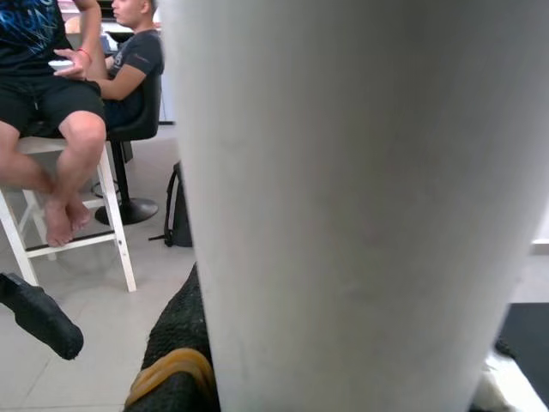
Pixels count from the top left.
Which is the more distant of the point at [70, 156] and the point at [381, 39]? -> point at [70, 156]
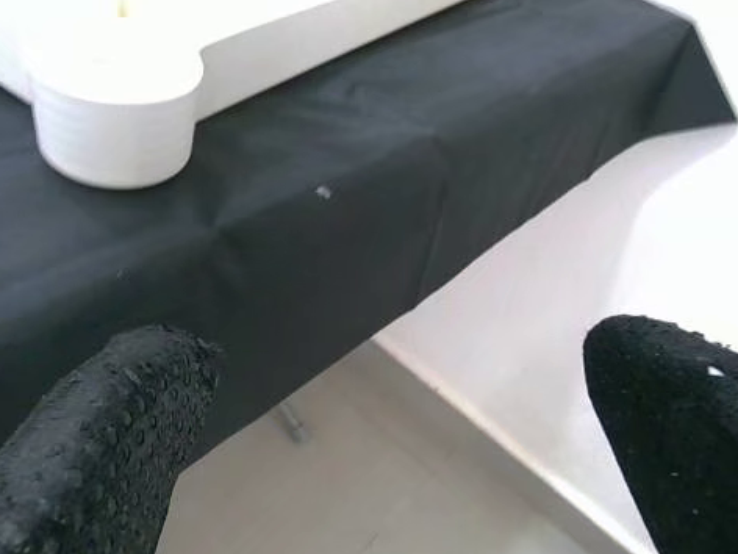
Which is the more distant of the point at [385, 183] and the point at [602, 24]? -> point at [602, 24]
